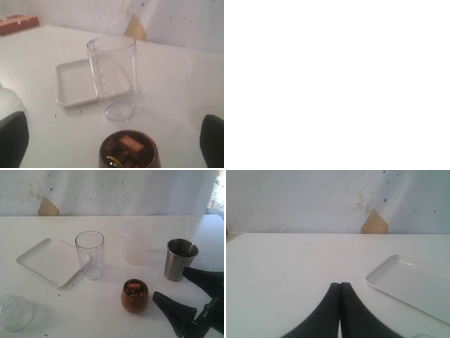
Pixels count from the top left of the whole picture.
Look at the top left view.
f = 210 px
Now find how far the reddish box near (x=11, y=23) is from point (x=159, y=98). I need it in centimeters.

They're about 100.3 cm apart.

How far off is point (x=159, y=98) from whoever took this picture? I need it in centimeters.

Roughly 49.3 cm from the viewpoint.

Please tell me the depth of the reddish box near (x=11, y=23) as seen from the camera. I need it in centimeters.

The depth is 116.3 cm.

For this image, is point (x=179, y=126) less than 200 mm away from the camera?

nope

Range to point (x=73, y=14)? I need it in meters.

Around 1.036 m.

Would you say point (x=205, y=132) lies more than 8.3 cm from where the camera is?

yep

